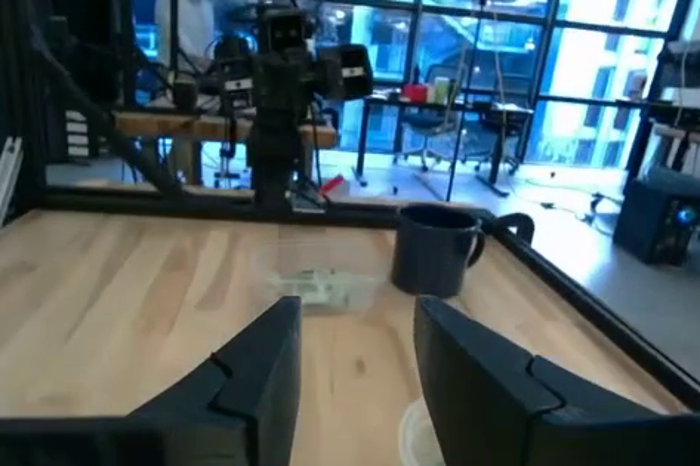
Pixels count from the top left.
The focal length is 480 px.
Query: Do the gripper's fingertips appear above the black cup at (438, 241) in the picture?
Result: no
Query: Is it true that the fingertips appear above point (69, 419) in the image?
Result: yes
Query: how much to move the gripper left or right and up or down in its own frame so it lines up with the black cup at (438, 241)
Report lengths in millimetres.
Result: right 117 millimetres, down 134 millimetres
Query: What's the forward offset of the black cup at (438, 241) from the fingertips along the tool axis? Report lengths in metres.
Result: 0.401 metres
